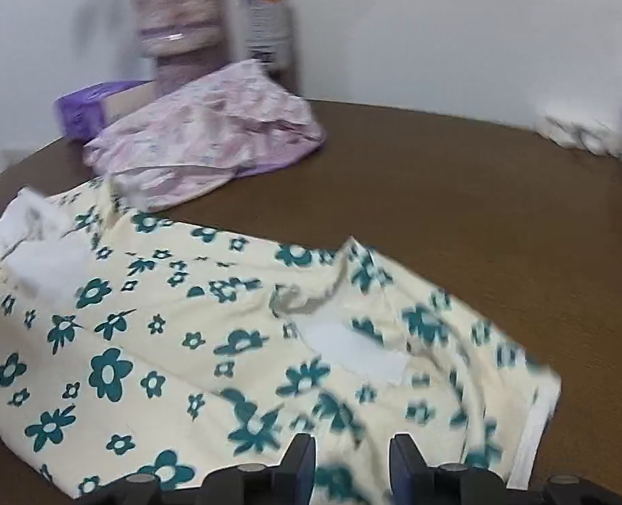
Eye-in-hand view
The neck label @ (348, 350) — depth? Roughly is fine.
28 centimeters.

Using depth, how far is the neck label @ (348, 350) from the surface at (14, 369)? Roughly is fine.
22 centimeters.

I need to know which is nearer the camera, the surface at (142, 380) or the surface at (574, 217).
The surface at (142, 380).

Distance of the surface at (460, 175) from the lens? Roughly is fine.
49 centimeters.

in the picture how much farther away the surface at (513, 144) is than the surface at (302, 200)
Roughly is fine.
10 centimeters.

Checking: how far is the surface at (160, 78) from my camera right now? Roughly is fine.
73 centimeters.

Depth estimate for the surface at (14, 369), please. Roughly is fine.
28 centimeters.

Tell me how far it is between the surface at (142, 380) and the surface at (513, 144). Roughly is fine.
49 centimeters.

